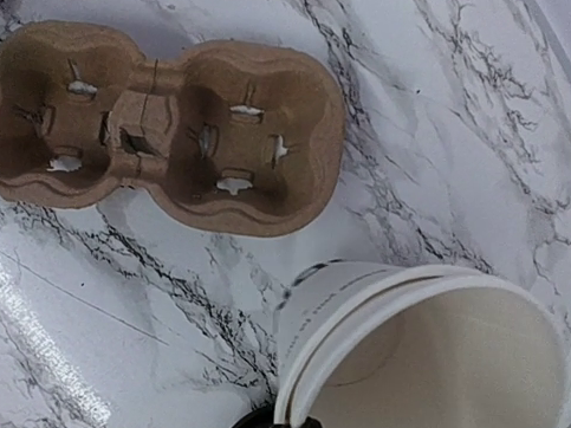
Q1. Given 50 cm, is the spot at (71, 423) nearer the camera than that?
A1. yes

Q2. I need to know if the spot at (71, 304) is closer than 10 cm to the camera.
A2. no

Q3. Is the spot at (445, 56) farther from the camera than the spot at (330, 117), or is it the other way around?
A3. the spot at (445, 56)

Q4. At what distance from the camera does the spot at (310, 128) appear, in centimeters?
A4. 22.4 cm

Q5. Where along the depth axis is the spot at (553, 342), counting from the camera, in centimeters?
A5. 9.7 cm

Q6. How far would I have to move to get from the spot at (71, 304) to the spot at (76, 27) in a straight line, in centimeters?
A6. 16.9 cm

